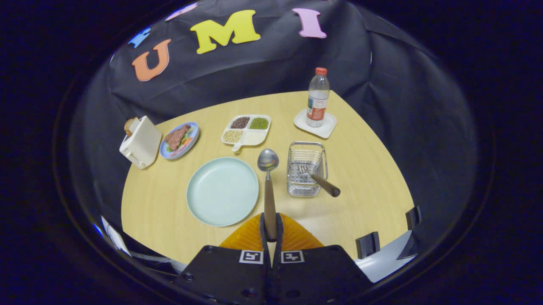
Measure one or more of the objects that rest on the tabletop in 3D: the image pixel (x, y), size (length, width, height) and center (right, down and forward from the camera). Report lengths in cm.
1. blue plate: [223, 191]; [20.8, 20.5, 2.6]; [-13.5, 11.2, 32.4] cm

